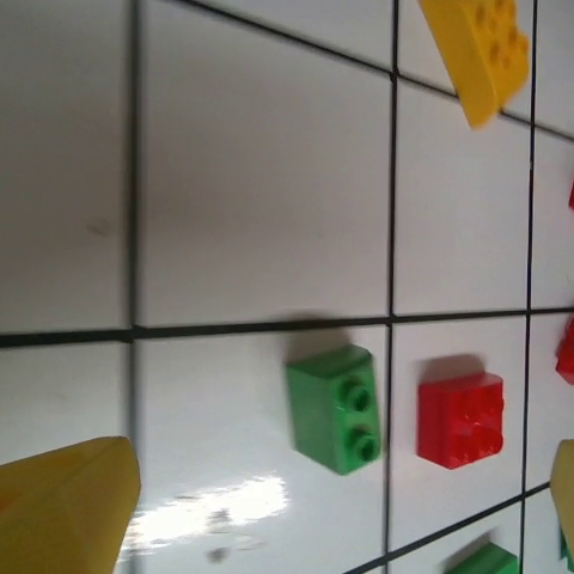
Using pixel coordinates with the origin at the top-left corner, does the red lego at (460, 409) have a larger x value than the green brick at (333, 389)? yes
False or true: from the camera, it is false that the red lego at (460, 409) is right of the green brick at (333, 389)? false
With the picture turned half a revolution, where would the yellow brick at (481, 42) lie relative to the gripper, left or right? left
